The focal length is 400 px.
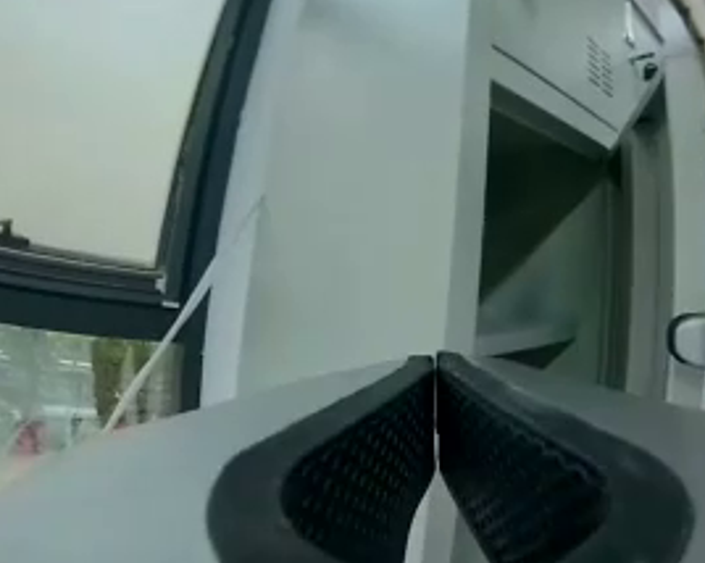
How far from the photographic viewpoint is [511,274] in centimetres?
54.6

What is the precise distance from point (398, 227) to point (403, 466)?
0.218 metres

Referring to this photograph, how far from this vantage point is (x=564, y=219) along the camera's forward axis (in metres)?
0.471

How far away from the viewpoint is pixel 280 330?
1.607 ft

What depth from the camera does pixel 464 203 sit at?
0.257m

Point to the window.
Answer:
(43, 122)

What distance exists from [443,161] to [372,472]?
0.718 ft

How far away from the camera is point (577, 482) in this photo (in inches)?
2.55

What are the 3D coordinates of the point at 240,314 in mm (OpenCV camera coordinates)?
(-173, 54, 639)

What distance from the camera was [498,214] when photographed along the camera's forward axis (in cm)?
56.3

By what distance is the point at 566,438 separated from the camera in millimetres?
71

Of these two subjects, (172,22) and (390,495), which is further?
(172,22)

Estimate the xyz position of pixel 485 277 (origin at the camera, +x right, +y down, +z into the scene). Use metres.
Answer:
(0.198, -0.001, 0.586)

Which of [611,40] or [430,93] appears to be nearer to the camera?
[430,93]

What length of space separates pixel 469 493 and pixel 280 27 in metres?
0.816

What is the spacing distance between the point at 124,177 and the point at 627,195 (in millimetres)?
951

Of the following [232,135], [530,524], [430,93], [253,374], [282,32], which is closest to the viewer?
[530,524]

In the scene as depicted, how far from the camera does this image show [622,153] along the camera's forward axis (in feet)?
1.274
